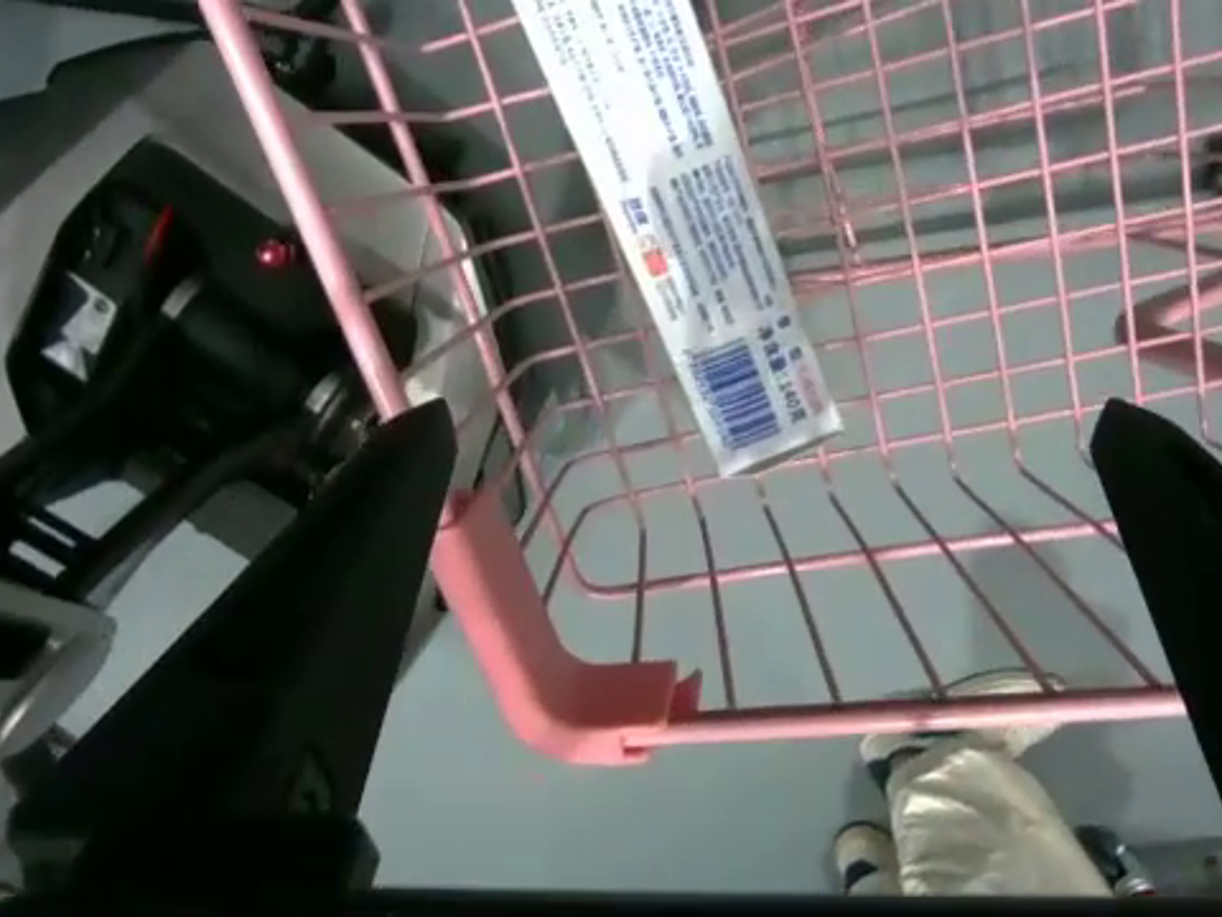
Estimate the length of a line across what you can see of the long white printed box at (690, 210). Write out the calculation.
Actual size ≈ 4.1 cm
Edges: (619, 242), (755, 183)
Size in the image = sqrt((755 - 619)^2 + (242 - 183)^2) = 148 px
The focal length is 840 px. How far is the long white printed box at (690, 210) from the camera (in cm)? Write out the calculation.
Depth = focal length * actual size / size in the image = 840 * 4.1 / 148 = 23.3 cm
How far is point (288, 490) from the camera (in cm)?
91.7
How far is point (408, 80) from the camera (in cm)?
86.5
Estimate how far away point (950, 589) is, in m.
1.035
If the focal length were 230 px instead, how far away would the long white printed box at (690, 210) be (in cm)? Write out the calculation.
Depth = focal length * actual size / size in the image = 230 * 4.1 / 148 = 6.4 cm
